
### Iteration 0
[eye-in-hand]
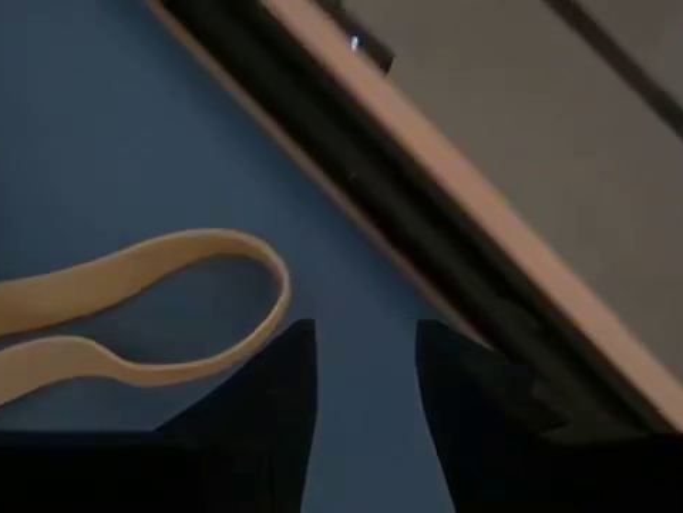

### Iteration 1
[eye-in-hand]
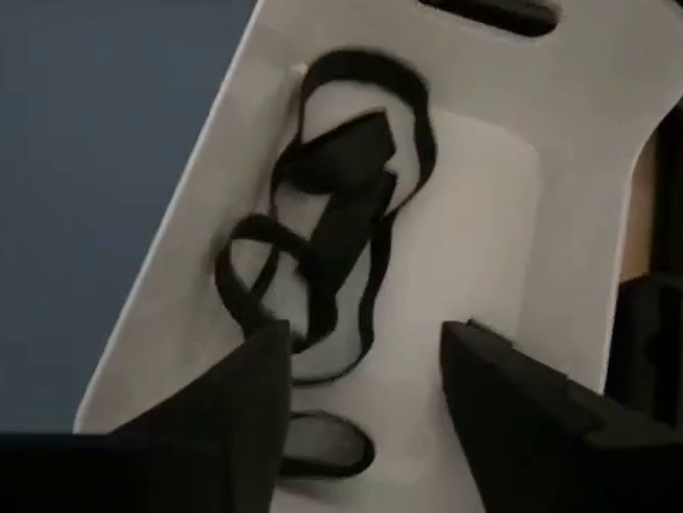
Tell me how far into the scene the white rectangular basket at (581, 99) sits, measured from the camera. Roughly 18.9 cm
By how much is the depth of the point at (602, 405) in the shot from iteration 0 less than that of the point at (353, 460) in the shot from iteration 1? 4.0 cm
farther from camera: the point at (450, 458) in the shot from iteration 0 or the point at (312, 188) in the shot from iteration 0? The point at (312, 188) in the shot from iteration 0
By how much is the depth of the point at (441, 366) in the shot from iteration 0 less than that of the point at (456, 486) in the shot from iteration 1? 9.0 cm
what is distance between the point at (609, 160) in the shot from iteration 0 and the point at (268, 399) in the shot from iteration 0 Roughly 53.8 cm
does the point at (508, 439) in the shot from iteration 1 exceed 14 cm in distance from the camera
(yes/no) No
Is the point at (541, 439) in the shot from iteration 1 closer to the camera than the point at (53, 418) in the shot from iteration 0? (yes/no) Yes
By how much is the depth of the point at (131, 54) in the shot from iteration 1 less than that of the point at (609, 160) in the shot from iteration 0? 28.0 cm
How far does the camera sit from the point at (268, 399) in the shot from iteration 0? Roughly 6.6 cm
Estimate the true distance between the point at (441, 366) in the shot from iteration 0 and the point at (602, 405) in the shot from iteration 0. Roughly 7.8 cm
